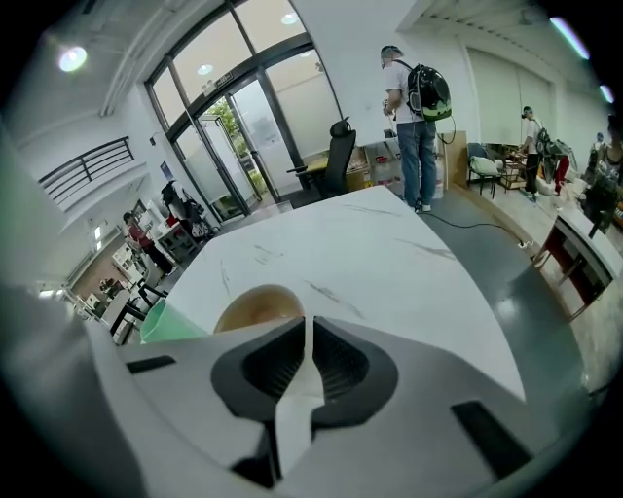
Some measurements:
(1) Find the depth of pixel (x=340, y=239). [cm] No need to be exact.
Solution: 28
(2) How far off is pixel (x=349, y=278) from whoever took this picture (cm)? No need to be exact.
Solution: 20
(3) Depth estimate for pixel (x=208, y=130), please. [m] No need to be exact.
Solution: 2.20
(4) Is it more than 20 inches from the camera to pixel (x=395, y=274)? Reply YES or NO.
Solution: NO
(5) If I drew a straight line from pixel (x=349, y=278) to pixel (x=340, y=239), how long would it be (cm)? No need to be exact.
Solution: 9
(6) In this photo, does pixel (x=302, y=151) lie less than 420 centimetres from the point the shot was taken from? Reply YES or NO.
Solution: YES
